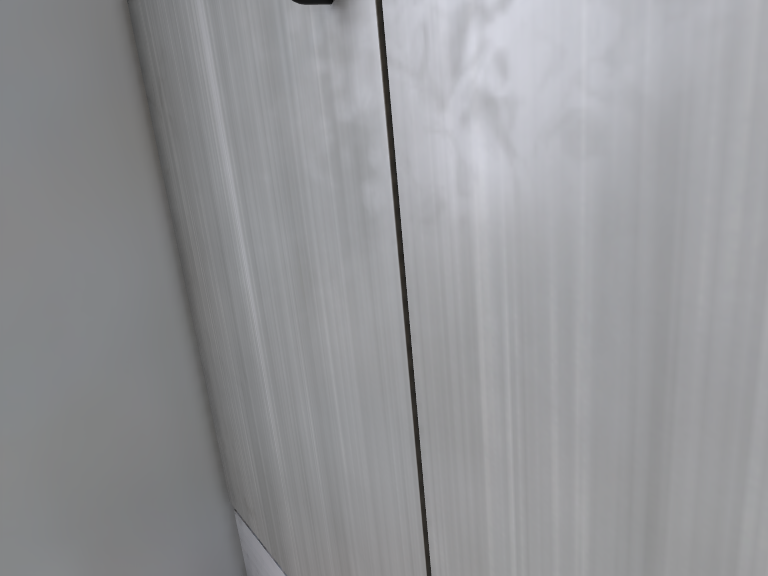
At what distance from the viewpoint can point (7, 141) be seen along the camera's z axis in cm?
70.6

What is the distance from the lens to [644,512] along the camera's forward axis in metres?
0.288

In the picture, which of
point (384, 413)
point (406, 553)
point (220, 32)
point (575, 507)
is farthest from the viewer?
point (220, 32)

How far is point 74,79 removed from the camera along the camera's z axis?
732mm

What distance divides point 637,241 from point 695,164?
0.040m

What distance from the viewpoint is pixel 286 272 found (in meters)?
0.558

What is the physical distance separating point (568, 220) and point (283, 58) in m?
0.279

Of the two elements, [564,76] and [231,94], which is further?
[231,94]

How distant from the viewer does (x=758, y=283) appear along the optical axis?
219 mm

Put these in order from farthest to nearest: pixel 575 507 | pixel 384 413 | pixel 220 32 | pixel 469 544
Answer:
pixel 220 32
pixel 384 413
pixel 469 544
pixel 575 507

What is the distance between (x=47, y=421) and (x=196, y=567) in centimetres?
34.5

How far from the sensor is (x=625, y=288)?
0.871 ft

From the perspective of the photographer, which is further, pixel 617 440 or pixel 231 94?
pixel 231 94

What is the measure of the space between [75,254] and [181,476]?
0.364m

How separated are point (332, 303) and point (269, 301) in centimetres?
13.3

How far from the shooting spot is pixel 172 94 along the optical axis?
69.2 centimetres

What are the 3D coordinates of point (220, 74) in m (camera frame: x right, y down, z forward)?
(-0.151, -0.197, 0.566)

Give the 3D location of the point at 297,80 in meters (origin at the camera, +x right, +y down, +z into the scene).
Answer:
(-0.064, -0.153, 0.453)

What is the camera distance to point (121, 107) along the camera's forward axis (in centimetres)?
76.7

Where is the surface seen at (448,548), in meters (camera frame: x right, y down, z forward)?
(0.047, 0.189, 0.446)

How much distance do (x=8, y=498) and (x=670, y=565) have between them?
0.803m

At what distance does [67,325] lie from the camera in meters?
0.783

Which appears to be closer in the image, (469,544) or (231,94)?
(469,544)
